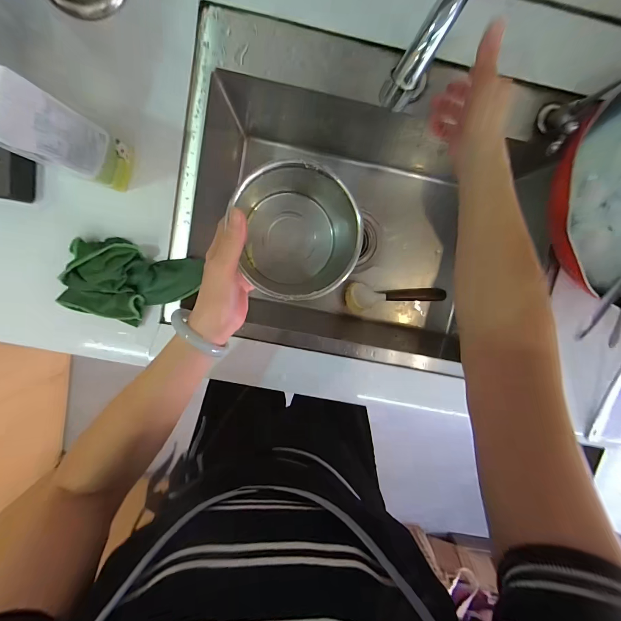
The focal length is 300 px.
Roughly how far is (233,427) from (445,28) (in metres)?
0.558

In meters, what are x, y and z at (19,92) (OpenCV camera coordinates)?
(-0.251, -0.187, 0.260)

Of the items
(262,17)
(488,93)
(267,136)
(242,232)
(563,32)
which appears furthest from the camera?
(267,136)

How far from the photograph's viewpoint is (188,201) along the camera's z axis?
449 mm

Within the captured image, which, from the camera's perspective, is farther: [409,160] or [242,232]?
[409,160]

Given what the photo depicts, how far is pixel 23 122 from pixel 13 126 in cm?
1.1

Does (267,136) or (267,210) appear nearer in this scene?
(267,210)

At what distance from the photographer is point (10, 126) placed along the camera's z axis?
0.262 m

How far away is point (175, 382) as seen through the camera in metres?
0.318

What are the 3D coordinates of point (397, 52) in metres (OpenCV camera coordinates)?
(0.122, -0.361, 0.423)

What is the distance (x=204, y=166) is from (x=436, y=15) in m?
0.352

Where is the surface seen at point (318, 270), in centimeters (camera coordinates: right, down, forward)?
(1.1, -5.4, 41.1)

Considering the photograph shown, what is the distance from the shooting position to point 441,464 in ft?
1.381

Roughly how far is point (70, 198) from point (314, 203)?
0.760 metres

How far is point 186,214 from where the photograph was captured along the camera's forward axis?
17.75 inches

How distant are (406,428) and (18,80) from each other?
583 millimetres

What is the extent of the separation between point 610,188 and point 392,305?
0.404 m

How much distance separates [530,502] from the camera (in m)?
0.221

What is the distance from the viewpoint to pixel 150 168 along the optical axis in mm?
436

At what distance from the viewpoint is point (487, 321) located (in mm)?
271

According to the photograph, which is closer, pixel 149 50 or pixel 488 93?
pixel 488 93

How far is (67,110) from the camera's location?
30.8 centimetres

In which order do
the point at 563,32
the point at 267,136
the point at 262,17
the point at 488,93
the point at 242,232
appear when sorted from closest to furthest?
1. the point at 242,232
2. the point at 488,93
3. the point at 262,17
4. the point at 563,32
5. the point at 267,136
